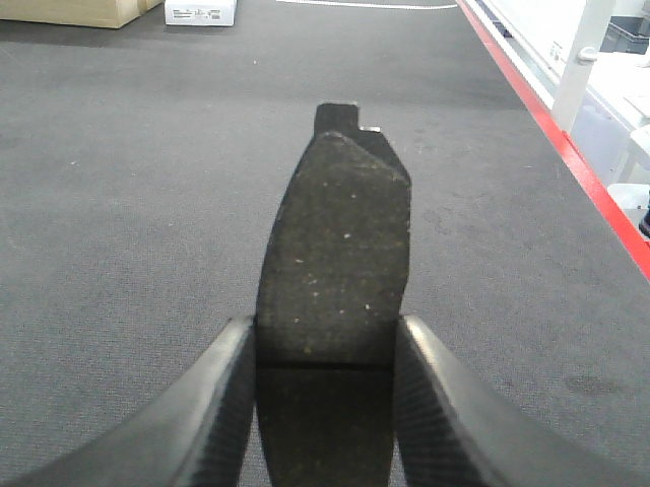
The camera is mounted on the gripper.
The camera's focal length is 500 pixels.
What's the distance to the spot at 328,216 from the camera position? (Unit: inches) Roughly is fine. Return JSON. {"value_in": 5}
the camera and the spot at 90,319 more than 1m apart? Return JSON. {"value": false}
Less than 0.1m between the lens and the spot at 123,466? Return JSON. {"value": true}
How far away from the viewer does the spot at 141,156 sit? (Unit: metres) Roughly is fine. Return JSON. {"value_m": 0.61}
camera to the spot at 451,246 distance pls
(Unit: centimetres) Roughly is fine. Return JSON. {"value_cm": 50}
